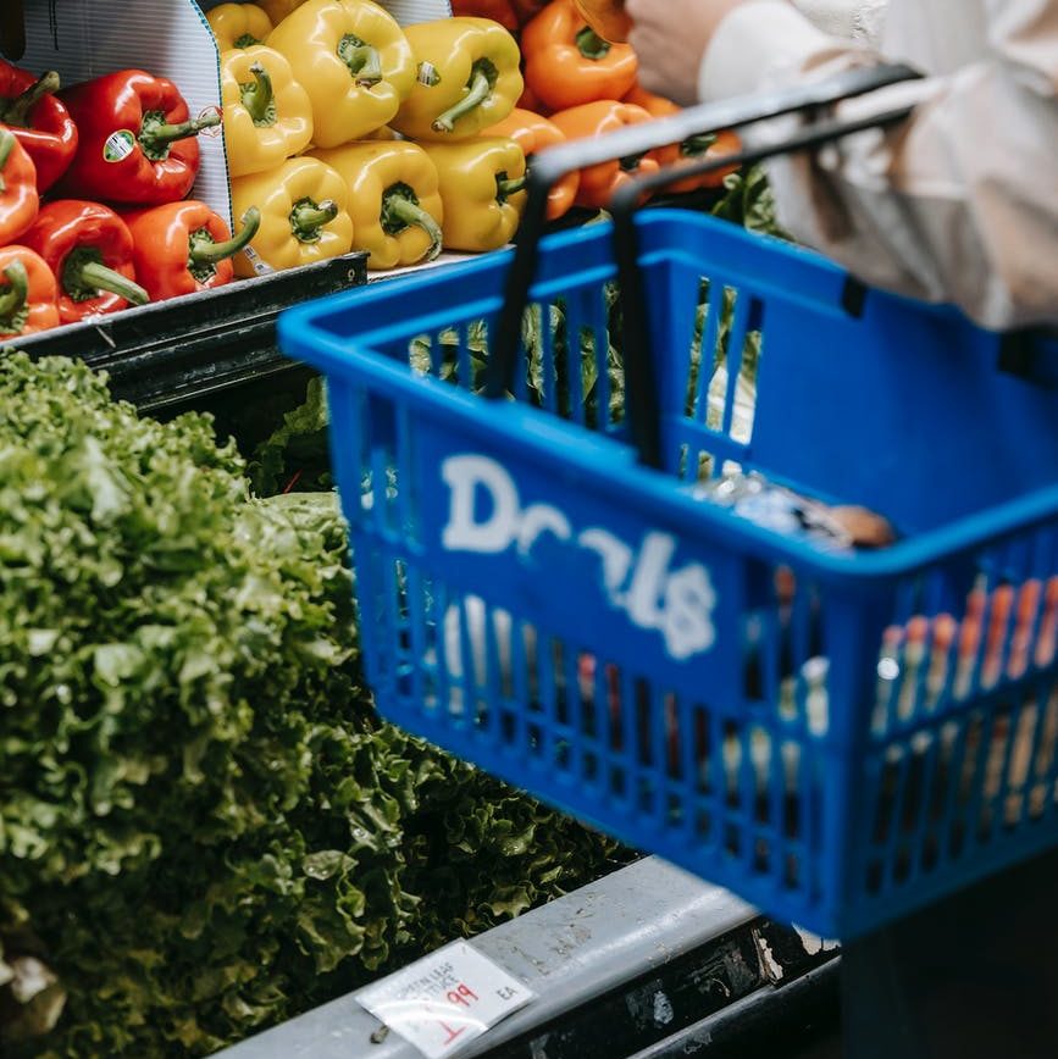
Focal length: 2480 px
Of pixel x=472, y=404 and the red bell pepper near x=132, y=139, the more distant from the viewpoint is the red bell pepper near x=132, y=139.
The camera's distance to the yellow bell pepper near x=262, y=110 comes out to 1.60 metres.
Along the camera's viewing axis, the orange bell pepper near x=687, y=147 is 1.82 metres out.
From the viewpoint of this photo, pixel x=289, y=731 is 1.24 metres away.
Pixel x=868, y=663 appears at a camera distance of 0.90 metres.
The range from the camera to pixel x=221, y=854 is 1.23 metres.
